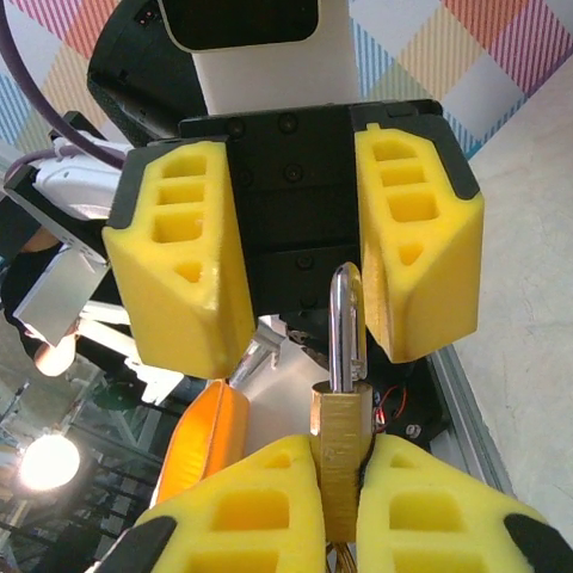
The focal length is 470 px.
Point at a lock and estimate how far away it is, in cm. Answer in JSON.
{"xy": [340, 411], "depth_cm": 7.7}
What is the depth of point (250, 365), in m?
0.879
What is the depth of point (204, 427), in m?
0.811
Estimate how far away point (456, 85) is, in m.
0.651
